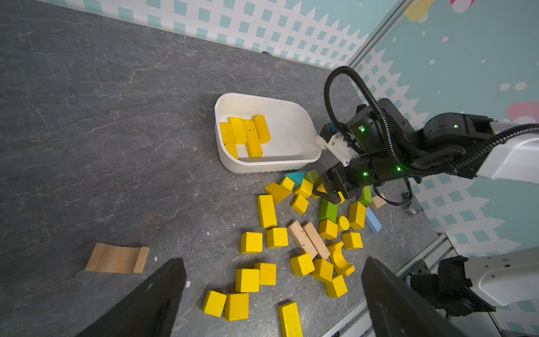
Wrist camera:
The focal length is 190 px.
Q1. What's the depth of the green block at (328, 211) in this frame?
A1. 0.427 m, roughly.

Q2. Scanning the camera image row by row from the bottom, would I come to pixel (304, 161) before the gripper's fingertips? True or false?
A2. False.

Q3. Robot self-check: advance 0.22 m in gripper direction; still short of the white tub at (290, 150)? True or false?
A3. True.

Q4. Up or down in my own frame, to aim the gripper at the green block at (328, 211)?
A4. For pointing at the green block at (328, 211), the required vertical shift in the gripper frame is down.

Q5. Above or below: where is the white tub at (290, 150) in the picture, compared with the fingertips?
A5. The white tub at (290, 150) appears above the fingertips in the picture.

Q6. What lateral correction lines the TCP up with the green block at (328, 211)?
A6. 0.130 m to the right to line up with the green block at (328, 211).

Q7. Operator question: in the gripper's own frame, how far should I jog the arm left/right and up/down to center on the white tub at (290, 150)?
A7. The alignment correction needed for the white tub at (290, 150) in the end effector's frame is 0.052 m to the right and 0.105 m down.

